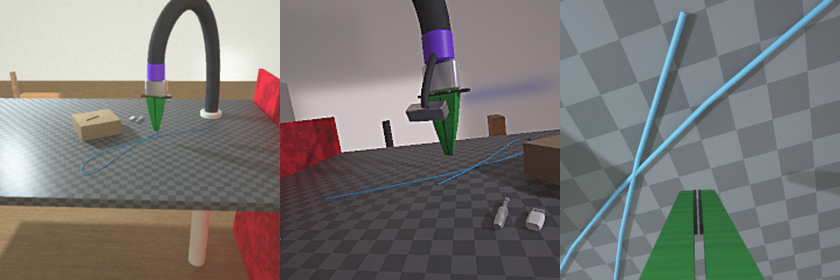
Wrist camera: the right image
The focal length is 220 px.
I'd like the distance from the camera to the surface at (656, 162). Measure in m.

around 0.140 m

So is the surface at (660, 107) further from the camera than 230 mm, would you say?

no

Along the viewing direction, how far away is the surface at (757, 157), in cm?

around 14.3 cm

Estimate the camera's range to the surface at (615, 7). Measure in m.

around 0.100 m

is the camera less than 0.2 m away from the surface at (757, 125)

yes

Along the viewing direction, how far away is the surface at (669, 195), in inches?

around 6.0 in

